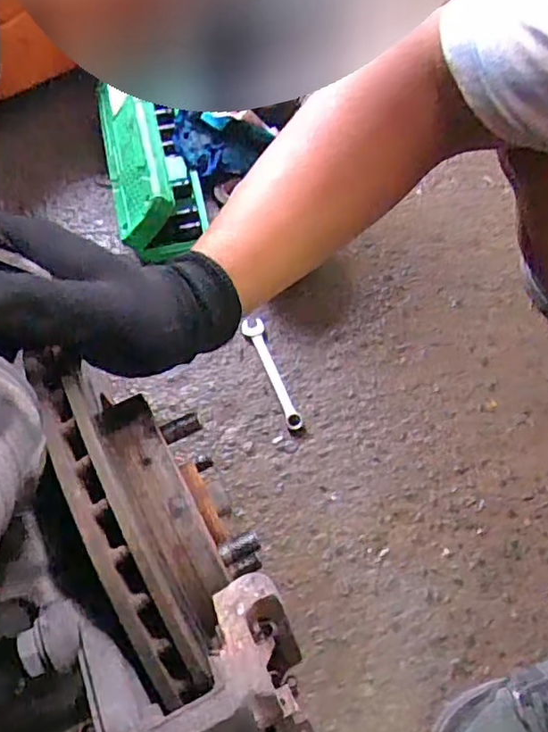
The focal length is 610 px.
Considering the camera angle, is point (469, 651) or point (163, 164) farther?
point (163, 164)

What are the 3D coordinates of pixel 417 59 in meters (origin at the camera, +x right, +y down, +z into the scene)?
(0.082, -0.176, 0.354)

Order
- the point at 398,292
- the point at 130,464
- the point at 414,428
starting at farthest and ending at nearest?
the point at 398,292, the point at 414,428, the point at 130,464

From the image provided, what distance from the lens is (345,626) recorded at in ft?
1.980

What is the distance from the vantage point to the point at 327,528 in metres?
0.647

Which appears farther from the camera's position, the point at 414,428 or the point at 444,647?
the point at 414,428

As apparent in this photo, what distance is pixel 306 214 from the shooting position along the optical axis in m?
0.336

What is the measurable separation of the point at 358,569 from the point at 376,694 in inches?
4.50

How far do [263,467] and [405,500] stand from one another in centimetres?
15.7

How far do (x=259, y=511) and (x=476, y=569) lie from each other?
23.1 centimetres

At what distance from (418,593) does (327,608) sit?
0.093 m

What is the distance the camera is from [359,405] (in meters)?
0.703

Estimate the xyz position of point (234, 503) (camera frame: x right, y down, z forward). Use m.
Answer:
(-0.043, 0.149, 0.657)

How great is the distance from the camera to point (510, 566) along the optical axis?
633 mm

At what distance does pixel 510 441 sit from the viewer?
2.256 feet

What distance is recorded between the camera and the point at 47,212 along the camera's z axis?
31.82 inches

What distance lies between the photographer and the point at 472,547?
2.091ft

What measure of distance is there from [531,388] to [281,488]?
1.038 feet

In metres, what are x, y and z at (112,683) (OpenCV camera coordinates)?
(-0.057, 0.112, 0.214)

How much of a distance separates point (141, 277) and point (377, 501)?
45.5cm

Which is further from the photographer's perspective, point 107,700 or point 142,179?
point 142,179

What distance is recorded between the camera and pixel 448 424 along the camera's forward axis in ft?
2.284

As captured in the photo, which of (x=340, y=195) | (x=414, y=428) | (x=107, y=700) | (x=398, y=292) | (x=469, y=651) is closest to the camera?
(x=107, y=700)
